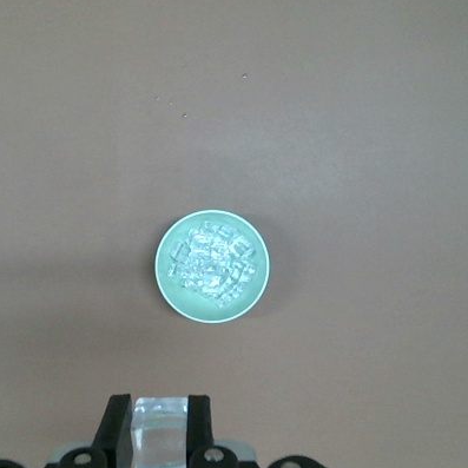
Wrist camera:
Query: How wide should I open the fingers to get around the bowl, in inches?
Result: 5.4 inches
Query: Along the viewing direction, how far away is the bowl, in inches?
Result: 22.4 inches
